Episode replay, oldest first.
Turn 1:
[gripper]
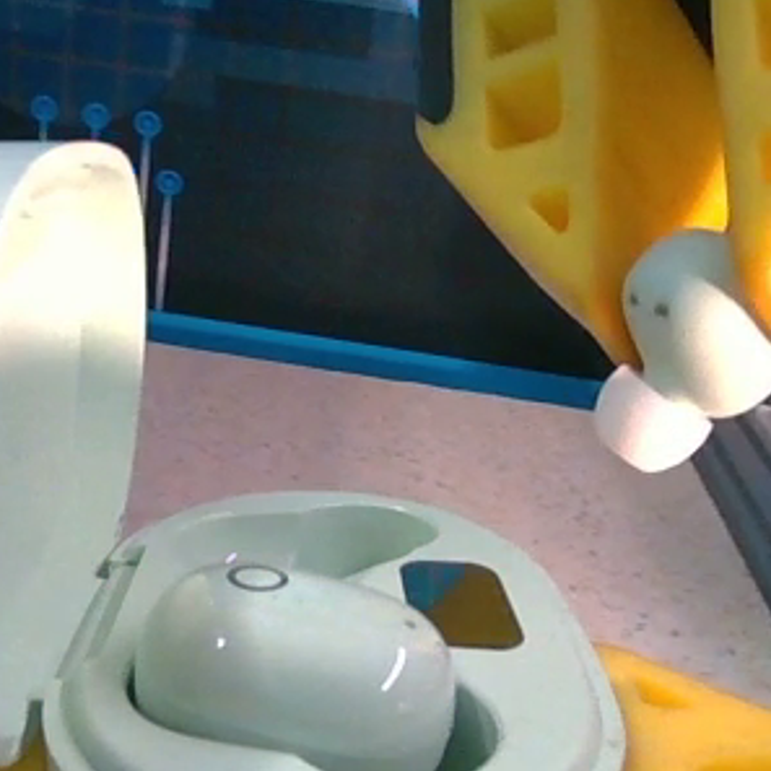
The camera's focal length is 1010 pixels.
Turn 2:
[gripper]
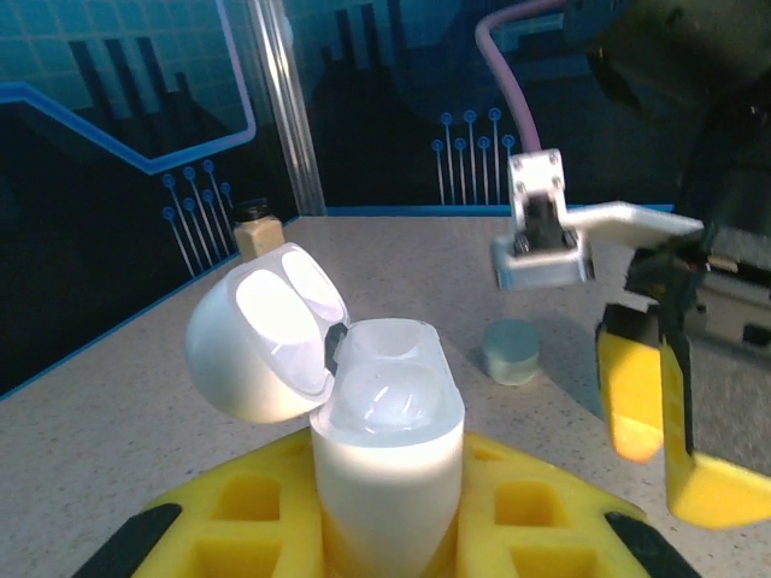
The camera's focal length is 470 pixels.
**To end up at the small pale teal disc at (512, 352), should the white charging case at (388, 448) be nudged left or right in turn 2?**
right

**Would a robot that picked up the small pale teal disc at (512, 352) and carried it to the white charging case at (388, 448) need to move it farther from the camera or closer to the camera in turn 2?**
closer

